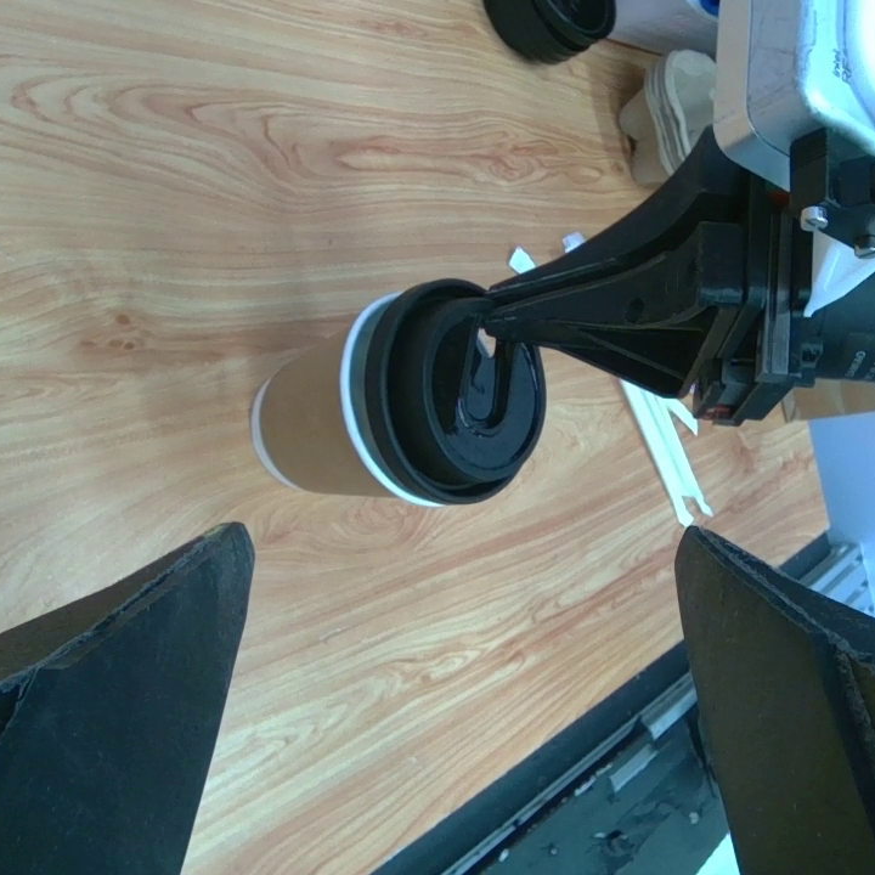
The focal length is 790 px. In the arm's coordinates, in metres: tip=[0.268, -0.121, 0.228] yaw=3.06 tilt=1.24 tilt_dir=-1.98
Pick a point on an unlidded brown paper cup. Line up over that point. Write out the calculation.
Unlidded brown paper cup: at (312, 439)
Spot straight below the gripper: (75, 587)
Gap right in the picture ≈ 0.068 m
Gap up in the picture ≈ 0.062 m
Picture right, in the arm's axes = (cos(yaw), sin(yaw)) = (cos(3.06), sin(3.06)) = (-0.997, 0.082)
Picture up, in the arm's axes = (-sin(yaw), cos(yaw)) = (-0.082, -0.997)
Move = gap right × picture right + gap up × picture up = 0.068 × (-0.997, 0.082) + 0.062 × (-0.082, -0.997) = (-0.073, -0.056) m
Target = tip + move = (0.268, -0.121) + (-0.073, -0.056) = (0.195, -0.177) m
Distance to move = √((-0.073)² + (-0.056)²) = 0.092 m
Lined up before the move (within 0.02 m)? 0.092 ≥ 0.02, so no
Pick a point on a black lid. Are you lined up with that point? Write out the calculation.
Black lid: at (452, 396)
Spot straight below the gripper: (75, 587)
Gap right in the picture ≈ 0.085 m
Gap up in the picture ≈ 0.069 m
Picture right, in the arm's axes = (cos(yaw), sin(yaw)) = (cos(3.06), sin(3.06)) = (-0.997, 0.082)
Picture up, in the arm's axes = (-sin(yaw), cos(yaw)) = (-0.082, -0.997)
Move = gap right × picture right + gap up × picture up = 0.085 × (-0.997, 0.082) + 0.069 × (-0.082, -0.997) = (-0.090, -0.062) m
Target = tip + move = (0.268, -0.121) + (-0.090, -0.062) = (0.178, -0.183) m
Distance to move = √((-0.090)² + (-0.062)²) = 0.109 m
Lined up (within 0.02 m)? 0.109 ≥ 0.02, so no
